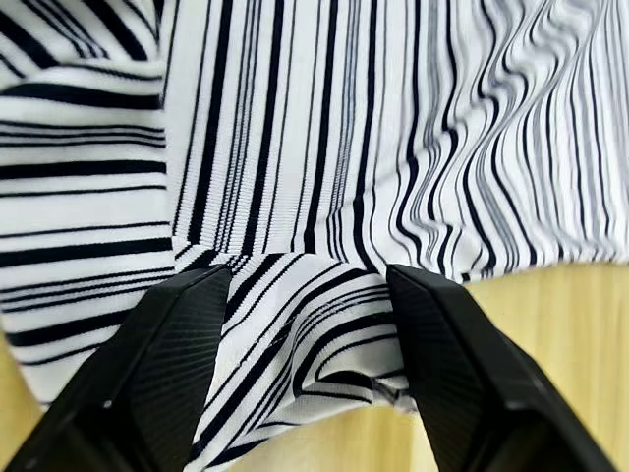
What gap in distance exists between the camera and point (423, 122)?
0.14 metres

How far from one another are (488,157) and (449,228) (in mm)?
45

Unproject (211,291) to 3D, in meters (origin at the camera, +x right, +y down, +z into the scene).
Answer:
(-0.028, 0.010, 0.082)

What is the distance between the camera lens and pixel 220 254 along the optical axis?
0.10m

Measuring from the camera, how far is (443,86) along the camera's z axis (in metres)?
0.14

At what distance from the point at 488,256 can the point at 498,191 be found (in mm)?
34

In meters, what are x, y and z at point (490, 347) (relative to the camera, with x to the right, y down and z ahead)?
(0.034, 0.018, 0.056)

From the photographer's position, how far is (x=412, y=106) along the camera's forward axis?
13.8 cm

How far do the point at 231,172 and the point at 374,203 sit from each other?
2.39 inches

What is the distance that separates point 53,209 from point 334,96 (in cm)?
10.5

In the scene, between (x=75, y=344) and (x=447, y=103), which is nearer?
(x=75, y=344)

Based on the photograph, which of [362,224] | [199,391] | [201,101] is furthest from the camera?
[362,224]

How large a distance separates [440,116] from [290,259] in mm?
102

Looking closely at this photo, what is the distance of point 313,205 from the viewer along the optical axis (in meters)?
0.12

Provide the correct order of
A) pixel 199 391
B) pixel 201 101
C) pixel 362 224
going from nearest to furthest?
pixel 199 391, pixel 201 101, pixel 362 224

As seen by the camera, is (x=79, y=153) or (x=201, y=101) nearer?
(x=79, y=153)

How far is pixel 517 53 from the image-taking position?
6.13 inches

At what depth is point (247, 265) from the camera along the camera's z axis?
4.24 inches

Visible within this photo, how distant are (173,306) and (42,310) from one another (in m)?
0.04

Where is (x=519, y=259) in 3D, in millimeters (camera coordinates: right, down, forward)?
(106, 3, 153)

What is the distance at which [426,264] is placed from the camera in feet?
0.43

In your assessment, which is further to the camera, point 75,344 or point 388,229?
point 388,229

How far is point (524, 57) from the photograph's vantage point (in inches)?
6.19
